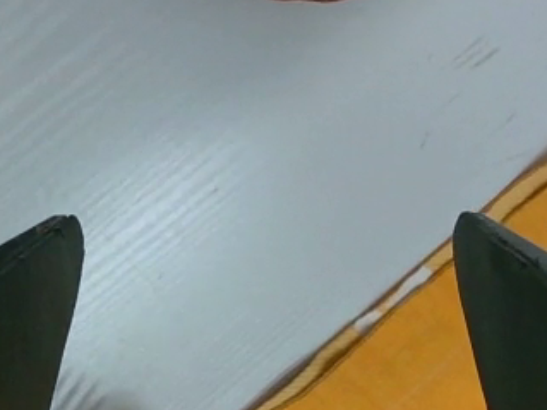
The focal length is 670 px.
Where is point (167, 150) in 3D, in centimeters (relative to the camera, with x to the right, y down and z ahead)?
(-3.6, -1.9, 22.8)

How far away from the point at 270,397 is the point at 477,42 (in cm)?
17.1

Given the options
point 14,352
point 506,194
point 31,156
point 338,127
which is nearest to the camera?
point 14,352

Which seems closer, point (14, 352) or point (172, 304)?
point (14, 352)

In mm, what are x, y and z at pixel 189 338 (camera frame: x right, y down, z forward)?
(-33, 52, 268)

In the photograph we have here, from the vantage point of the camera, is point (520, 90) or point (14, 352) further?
point (520, 90)

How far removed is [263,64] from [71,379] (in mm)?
139

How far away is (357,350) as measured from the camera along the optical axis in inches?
11.74

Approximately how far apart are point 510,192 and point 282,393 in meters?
0.131

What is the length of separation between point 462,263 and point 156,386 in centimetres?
16.5

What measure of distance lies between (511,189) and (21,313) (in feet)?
0.754

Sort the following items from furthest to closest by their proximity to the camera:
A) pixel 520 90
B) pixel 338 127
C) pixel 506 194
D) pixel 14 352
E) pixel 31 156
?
1. pixel 506 194
2. pixel 520 90
3. pixel 338 127
4. pixel 31 156
5. pixel 14 352

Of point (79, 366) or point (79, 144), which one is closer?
point (79, 144)

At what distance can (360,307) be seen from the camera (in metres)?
0.292

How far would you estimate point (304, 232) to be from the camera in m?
0.264

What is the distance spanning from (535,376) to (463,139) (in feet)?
0.577

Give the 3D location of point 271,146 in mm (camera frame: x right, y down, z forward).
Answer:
(-1, -21, 242)

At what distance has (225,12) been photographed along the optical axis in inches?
8.41

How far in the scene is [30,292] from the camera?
11.9cm

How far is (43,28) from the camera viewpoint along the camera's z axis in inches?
7.73

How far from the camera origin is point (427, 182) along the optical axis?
27.4 cm

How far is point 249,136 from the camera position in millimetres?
237

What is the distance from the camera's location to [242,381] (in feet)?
0.942
